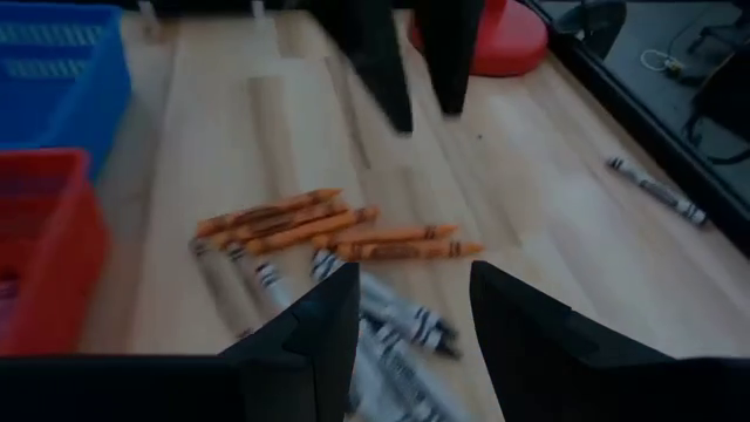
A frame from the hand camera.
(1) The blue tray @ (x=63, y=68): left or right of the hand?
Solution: Left.
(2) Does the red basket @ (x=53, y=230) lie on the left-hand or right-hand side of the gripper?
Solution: Left.
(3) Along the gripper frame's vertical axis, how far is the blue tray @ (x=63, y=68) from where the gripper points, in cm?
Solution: Up: 5.8 centimetres.
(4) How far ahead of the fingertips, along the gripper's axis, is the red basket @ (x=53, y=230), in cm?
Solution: 4.8 centimetres.
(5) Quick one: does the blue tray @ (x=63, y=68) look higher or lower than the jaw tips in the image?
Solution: Higher.
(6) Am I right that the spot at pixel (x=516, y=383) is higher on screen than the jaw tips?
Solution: No.
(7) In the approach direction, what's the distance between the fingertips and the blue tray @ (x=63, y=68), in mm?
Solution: 213 millimetres.
